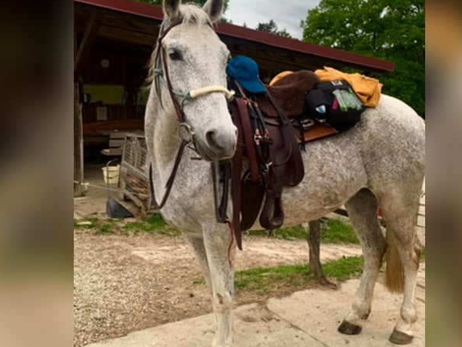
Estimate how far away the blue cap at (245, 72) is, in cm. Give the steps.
Edge pixels: (229, 59), (266, 91)
Physical size: about 31.3 cm
Apparent size = sqrt((266 - 229)^2 + (91 - 59)^2) = 49 px
Focal length: about 430 px
Distance = focal length * physical size / apparent size = 430 * 31.3 / 49 = 274.7 cm
